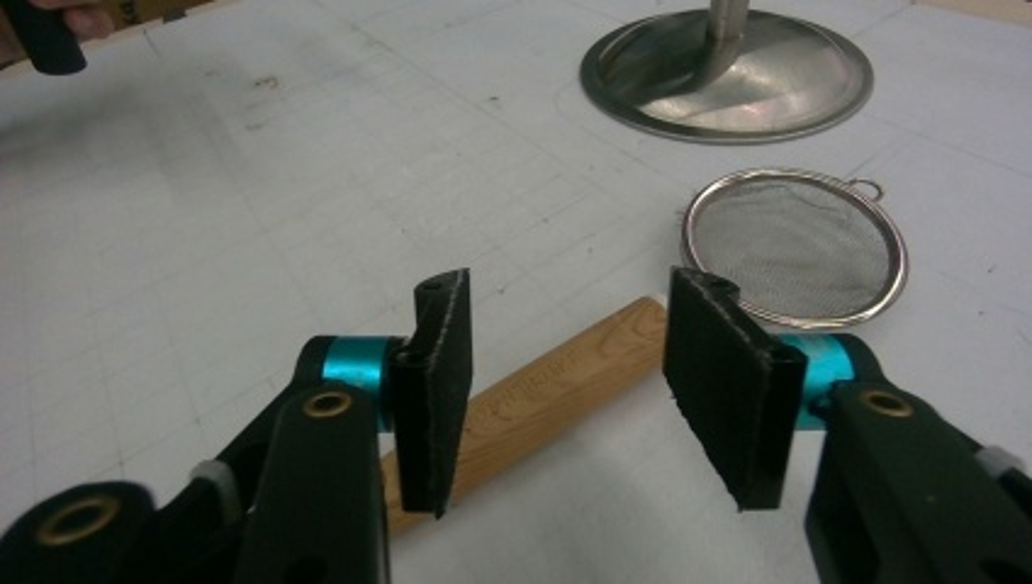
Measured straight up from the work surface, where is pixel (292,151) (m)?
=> 0.000 meters
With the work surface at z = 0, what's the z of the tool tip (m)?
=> 0.054 meters
